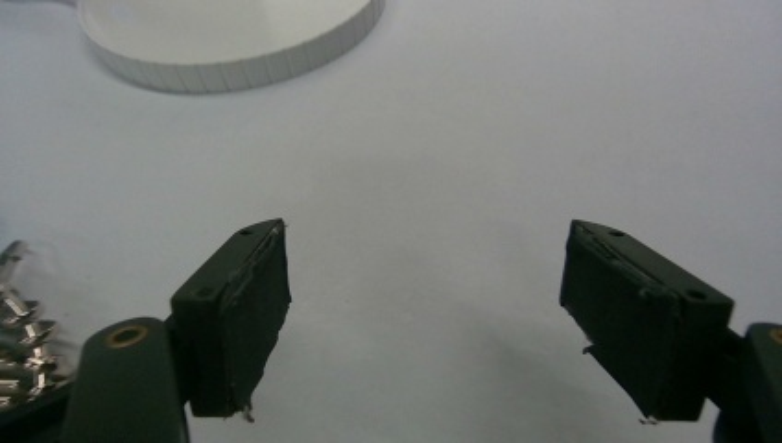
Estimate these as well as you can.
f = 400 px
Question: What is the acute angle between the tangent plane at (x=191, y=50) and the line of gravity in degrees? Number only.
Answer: 88

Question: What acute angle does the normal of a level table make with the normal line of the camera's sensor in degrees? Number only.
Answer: 34

